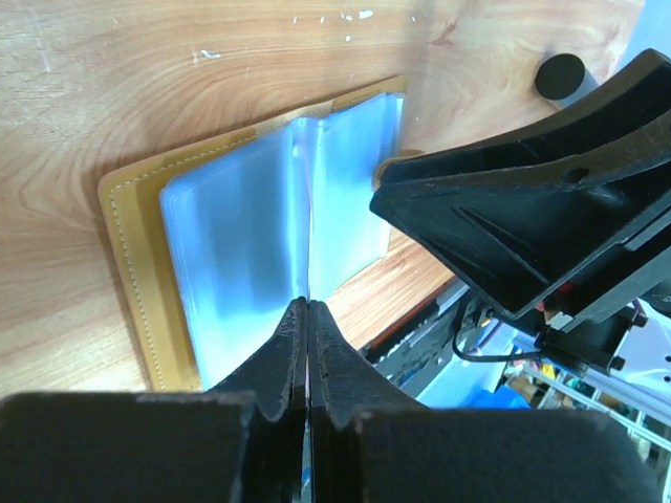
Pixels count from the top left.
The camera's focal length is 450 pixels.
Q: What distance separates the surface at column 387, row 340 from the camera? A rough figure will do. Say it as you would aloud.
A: Thirty-eight centimetres
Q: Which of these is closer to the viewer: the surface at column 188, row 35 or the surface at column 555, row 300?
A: The surface at column 188, row 35
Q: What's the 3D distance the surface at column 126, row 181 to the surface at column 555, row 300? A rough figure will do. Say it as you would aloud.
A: Seventeen centimetres
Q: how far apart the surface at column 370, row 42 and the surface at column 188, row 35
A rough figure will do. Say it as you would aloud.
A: Nine centimetres
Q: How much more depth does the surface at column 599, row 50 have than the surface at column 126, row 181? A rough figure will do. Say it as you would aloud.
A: Thirty-seven centimetres
